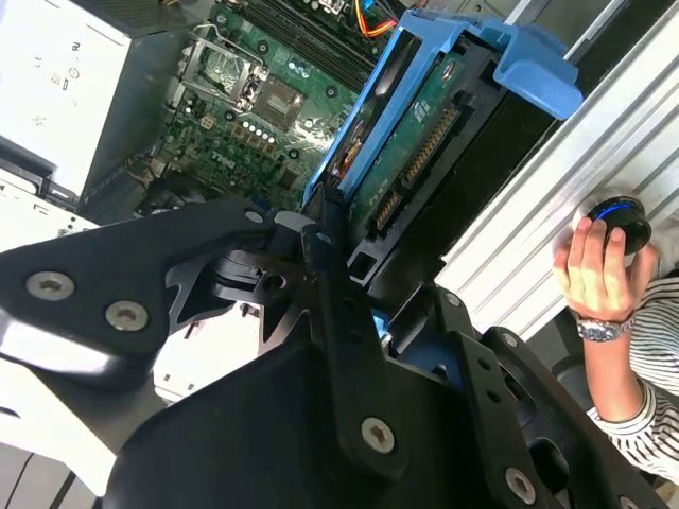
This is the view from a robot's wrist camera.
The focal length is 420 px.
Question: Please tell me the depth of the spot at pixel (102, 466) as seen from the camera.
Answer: 2.3 inches

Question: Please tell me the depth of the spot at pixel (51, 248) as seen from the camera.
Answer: 2.8 inches

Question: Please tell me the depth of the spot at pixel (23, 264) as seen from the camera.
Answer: 2.6 inches

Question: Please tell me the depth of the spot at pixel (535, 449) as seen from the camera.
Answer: 3.8 inches

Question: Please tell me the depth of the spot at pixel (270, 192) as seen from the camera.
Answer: 18.5 inches

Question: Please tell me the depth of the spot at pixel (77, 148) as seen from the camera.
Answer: 11.9 inches

